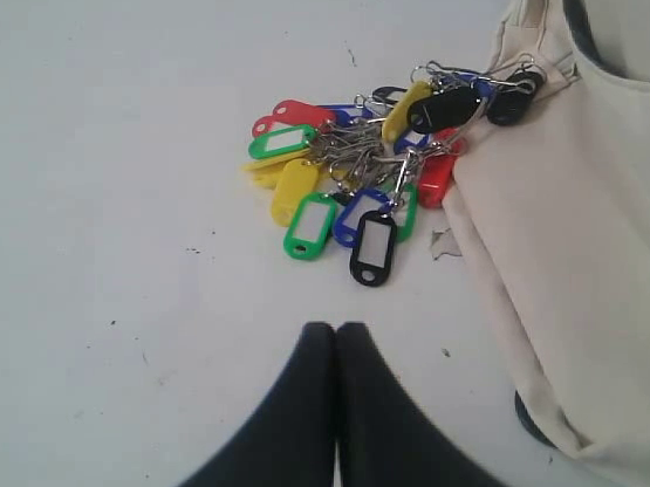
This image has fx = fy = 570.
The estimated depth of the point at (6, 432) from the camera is 25 centimeters.
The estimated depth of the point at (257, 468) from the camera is 7 centimeters.
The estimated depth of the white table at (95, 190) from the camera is 36 centimeters.
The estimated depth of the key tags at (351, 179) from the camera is 35 centimeters.
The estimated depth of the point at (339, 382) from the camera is 9 centimeters.
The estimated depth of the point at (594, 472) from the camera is 23 centimeters.
